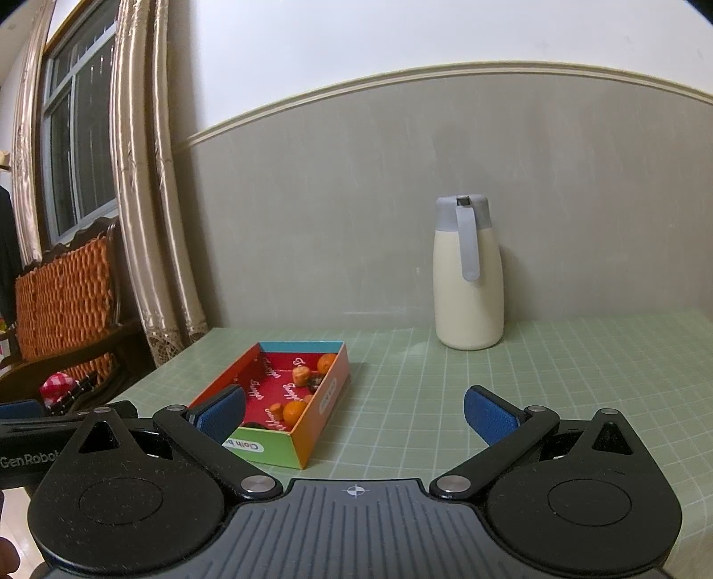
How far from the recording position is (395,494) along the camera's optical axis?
5.5 cm

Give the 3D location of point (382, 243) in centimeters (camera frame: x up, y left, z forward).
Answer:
(13.7, -6.0, 70.7)

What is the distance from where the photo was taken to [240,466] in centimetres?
6.3

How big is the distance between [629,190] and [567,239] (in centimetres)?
19.9

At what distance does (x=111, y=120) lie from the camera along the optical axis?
2.249 ft

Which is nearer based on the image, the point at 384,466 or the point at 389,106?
the point at 384,466

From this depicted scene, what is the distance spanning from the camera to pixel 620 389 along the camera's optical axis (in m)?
0.36

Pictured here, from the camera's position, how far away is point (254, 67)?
0.67 m

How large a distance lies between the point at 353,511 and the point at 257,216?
2.659ft

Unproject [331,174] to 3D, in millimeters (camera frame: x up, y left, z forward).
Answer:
(293, 51, 692)

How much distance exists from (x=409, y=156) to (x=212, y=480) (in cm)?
68.5

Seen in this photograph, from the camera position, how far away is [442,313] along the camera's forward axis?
1.887 ft

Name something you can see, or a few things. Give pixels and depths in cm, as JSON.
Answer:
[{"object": "box", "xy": [284, 445], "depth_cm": 33.6}]

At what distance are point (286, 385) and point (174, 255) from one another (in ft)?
1.69

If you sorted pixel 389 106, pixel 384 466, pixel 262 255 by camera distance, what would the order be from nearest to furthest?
pixel 384 466
pixel 389 106
pixel 262 255

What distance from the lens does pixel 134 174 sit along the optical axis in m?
0.69

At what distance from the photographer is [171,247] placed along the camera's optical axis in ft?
2.54

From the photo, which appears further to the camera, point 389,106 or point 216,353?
point 216,353
